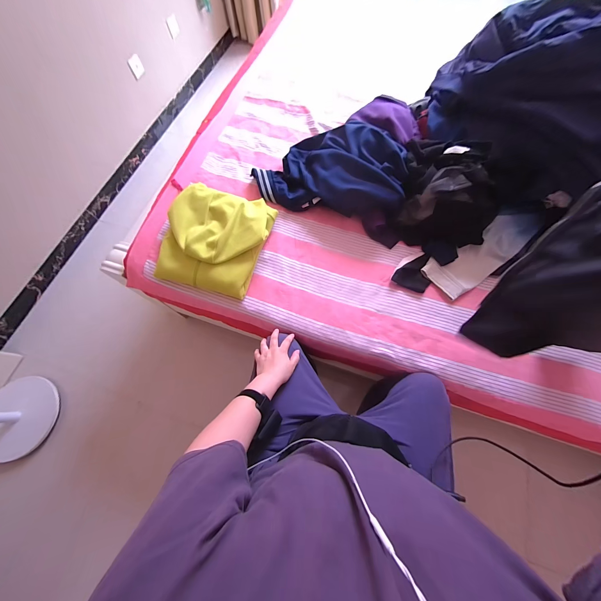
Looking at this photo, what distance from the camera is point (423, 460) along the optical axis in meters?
0.512

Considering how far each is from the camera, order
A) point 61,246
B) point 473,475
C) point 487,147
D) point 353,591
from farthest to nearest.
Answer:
1. point 61,246
2. point 473,475
3. point 487,147
4. point 353,591

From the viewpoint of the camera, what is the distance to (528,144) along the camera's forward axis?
1.985 ft

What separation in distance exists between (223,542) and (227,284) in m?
0.586

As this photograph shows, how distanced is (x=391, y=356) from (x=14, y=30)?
1734mm

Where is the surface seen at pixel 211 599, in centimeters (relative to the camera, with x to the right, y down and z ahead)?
(-6.0, 20.1, 17.0)

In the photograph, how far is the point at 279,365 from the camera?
59.0 cm

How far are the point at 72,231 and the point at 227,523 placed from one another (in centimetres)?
171.2

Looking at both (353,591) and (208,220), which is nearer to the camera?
(353,591)

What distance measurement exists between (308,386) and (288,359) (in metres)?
0.083

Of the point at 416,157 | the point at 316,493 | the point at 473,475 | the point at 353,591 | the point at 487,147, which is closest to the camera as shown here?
the point at 353,591

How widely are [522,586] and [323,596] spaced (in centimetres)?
18.1

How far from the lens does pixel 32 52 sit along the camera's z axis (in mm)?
993

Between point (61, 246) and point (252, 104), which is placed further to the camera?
point (61, 246)

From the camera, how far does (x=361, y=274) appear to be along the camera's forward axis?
30.20 inches

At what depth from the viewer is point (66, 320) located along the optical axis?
58.40 inches

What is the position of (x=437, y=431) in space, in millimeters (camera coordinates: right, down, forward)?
(301, 289, 558)

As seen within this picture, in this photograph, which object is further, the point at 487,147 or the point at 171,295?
the point at 171,295

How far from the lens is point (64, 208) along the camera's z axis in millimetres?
1469

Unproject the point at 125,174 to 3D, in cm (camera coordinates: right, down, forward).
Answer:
(-103.7, -74.9, 150.5)

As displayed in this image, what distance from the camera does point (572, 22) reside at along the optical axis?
0.589 metres

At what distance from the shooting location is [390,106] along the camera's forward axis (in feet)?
2.760

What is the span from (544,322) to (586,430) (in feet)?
1.339
